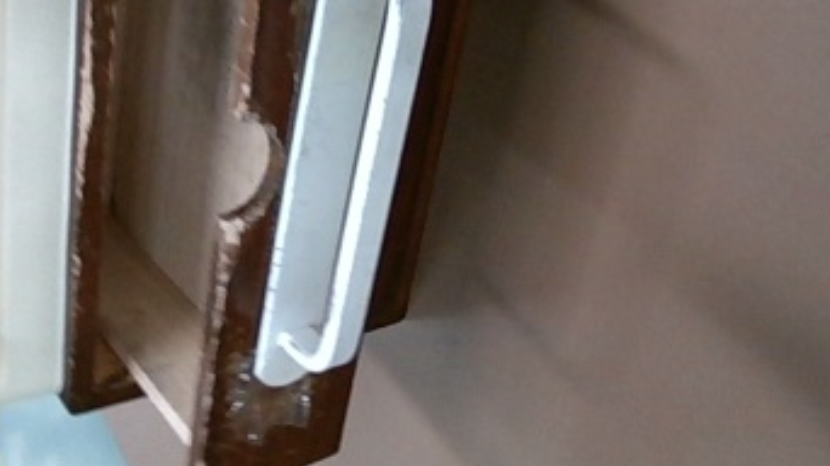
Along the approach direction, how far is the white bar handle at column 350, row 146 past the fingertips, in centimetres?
19.7 centimetres

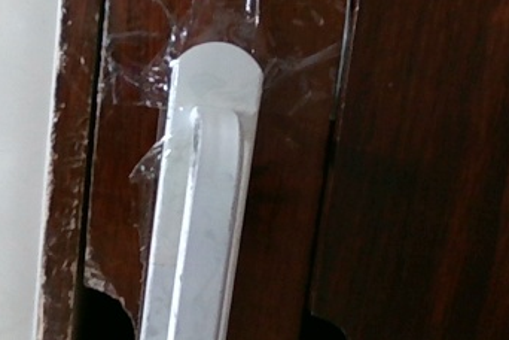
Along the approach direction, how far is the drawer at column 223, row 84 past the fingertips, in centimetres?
3.7 centimetres

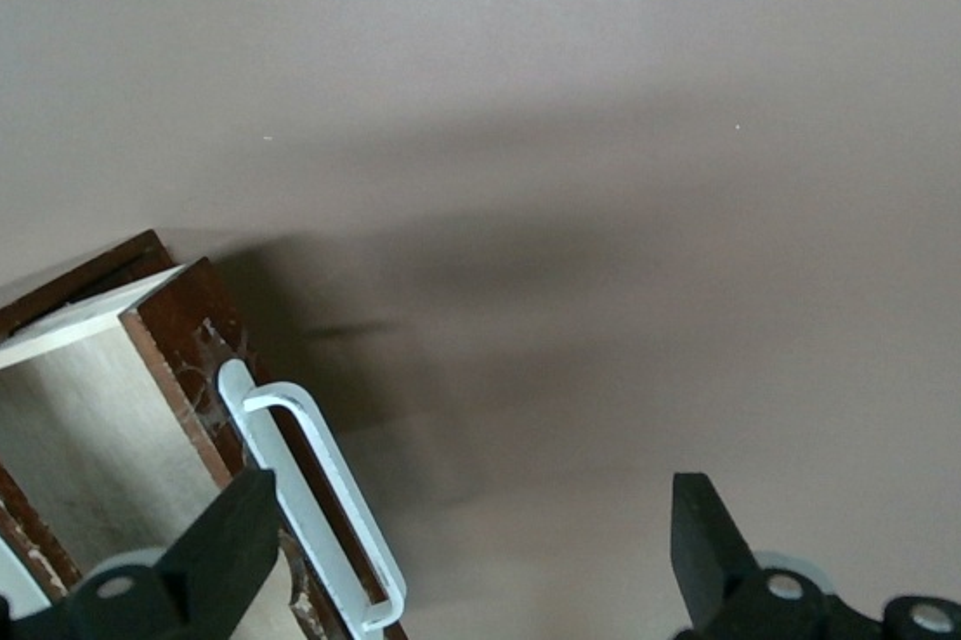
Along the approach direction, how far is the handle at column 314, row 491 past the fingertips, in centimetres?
23.8 centimetres

